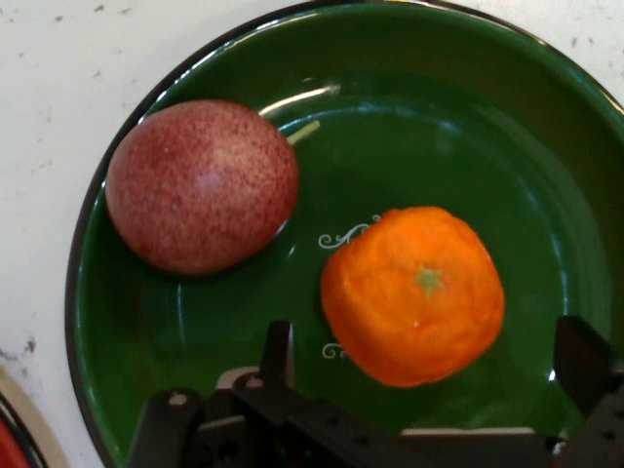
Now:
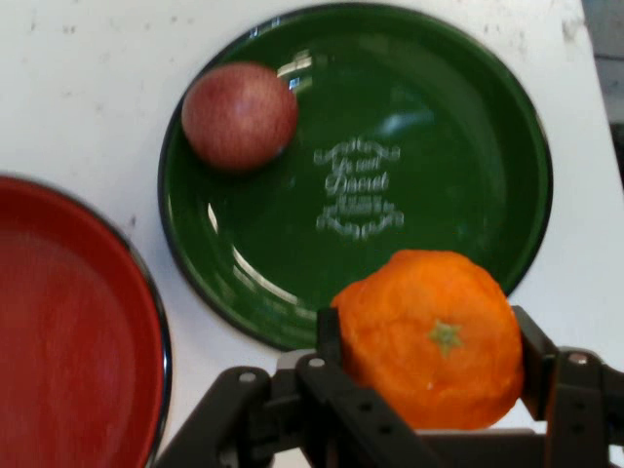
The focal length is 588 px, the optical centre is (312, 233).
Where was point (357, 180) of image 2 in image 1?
hidden
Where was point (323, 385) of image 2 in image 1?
on the gripper
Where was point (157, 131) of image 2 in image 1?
[72, 195]
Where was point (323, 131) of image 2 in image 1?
[332, 202]
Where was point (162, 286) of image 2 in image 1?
[77, 453]
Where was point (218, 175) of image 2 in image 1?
[169, 273]
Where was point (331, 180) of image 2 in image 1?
hidden
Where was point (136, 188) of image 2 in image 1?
[38, 289]
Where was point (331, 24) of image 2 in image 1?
[349, 38]
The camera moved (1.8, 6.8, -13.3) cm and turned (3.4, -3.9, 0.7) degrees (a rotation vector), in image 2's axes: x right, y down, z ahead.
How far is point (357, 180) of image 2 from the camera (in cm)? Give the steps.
Match in image 1: hidden, so can't triangulate
Estimated depth ≈ 37.2 cm
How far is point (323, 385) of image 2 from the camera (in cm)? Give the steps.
Match in image 1: it moves with the camera, so can't triangulate
Estimated depth ≈ 12.4 cm
